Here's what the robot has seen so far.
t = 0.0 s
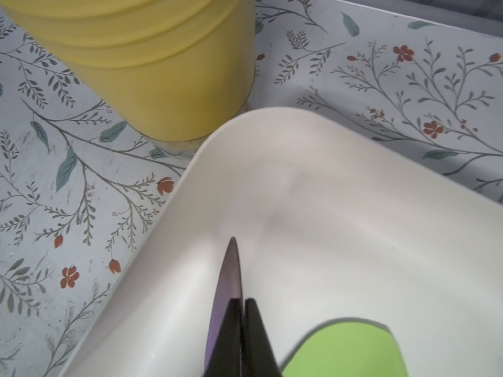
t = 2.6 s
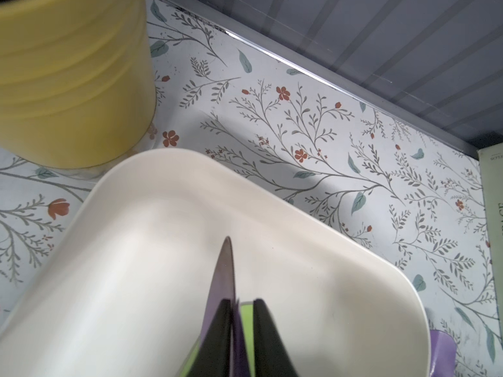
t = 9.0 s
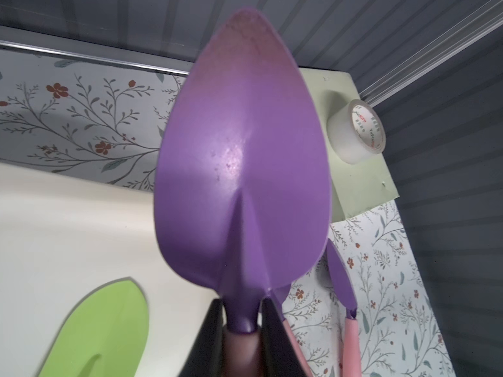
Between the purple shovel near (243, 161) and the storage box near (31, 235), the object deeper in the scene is the storage box.
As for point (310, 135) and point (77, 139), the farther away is point (77, 139).
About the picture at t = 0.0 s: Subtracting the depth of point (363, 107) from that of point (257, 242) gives -2.7cm.
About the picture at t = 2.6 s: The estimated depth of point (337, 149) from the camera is 28.0cm.
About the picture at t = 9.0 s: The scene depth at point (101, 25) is 27.0cm.
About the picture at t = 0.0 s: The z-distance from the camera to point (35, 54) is 22.5cm.
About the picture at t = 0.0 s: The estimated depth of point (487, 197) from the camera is 18.6cm.
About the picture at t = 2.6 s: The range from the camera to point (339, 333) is 22.7cm.
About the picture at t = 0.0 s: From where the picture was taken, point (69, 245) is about 18.1cm away.
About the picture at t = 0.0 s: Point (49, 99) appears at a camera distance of 21.2cm.
